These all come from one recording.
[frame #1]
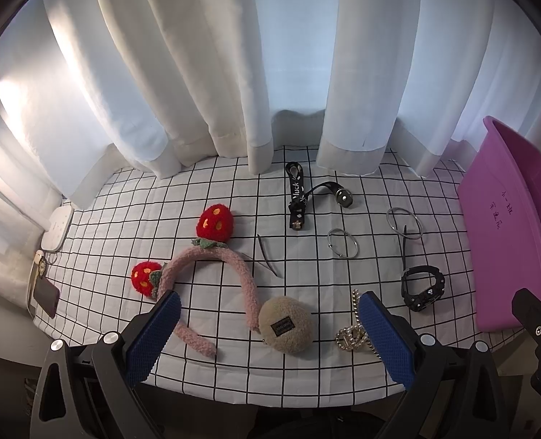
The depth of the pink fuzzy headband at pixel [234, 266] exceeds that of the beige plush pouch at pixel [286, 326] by 6.3 centimeters.
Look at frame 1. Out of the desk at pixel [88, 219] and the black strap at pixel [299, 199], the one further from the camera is the desk.
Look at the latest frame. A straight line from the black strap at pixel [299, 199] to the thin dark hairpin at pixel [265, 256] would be 10.2 centimeters long.
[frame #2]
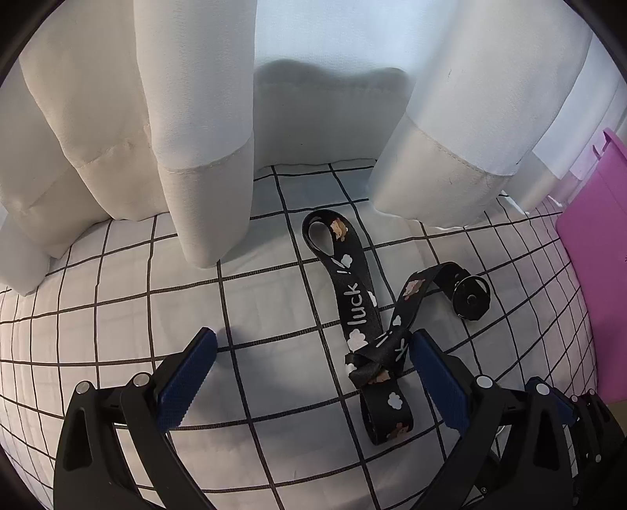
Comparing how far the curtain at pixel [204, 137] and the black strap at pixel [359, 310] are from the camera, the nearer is the curtain.
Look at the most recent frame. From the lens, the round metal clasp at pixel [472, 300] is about 13.0 centimeters away.
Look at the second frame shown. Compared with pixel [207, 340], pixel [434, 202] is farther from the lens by 3.8 centimeters.
